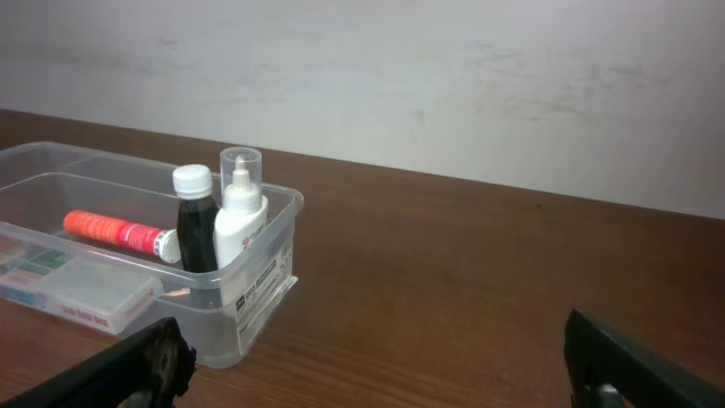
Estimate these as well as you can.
<question>How far away from the fingertips is the white bottle at (240, 221), in inches? Use a full sentence.</question>
<answer>The straight-line distance between the gripper tips and the white bottle at (240, 221) is 8.2 inches.</answer>
